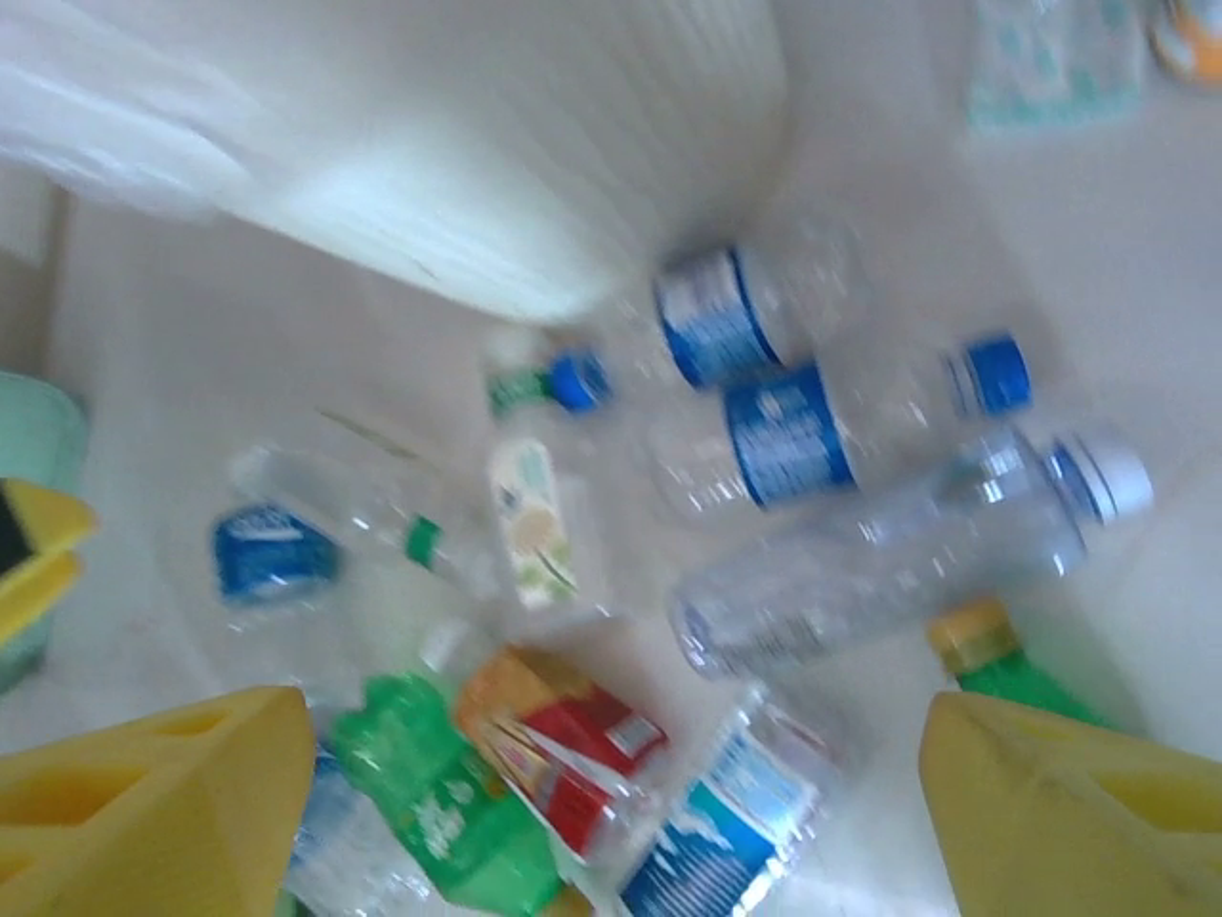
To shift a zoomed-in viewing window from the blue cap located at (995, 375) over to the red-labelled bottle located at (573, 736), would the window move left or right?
left

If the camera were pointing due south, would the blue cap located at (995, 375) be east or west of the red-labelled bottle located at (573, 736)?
west

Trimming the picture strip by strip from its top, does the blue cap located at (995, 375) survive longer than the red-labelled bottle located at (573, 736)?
no

